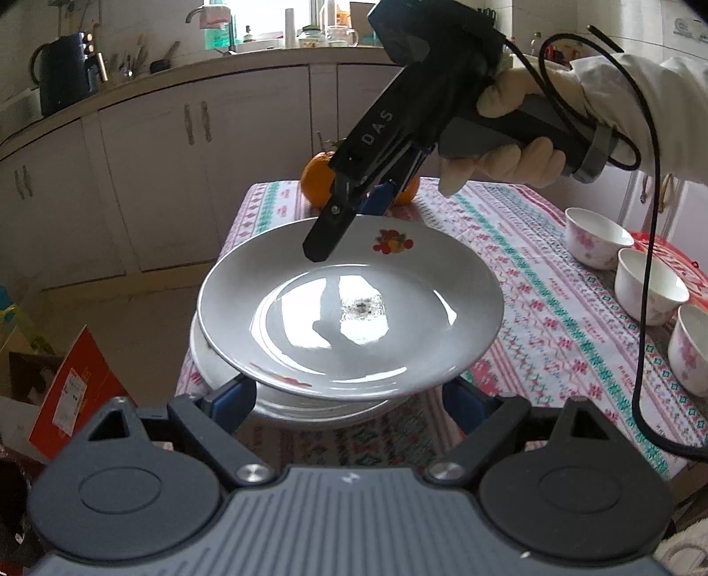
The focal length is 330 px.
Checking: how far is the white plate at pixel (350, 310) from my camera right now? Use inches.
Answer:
8.0 inches.
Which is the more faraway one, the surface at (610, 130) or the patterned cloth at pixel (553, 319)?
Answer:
The patterned cloth at pixel (553, 319).
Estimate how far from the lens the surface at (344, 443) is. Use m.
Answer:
0.193 meters.
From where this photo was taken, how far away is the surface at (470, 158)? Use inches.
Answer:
7.6 inches.
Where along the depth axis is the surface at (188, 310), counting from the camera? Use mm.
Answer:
1140 millimeters.
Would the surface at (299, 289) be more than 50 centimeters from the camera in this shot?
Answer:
No.
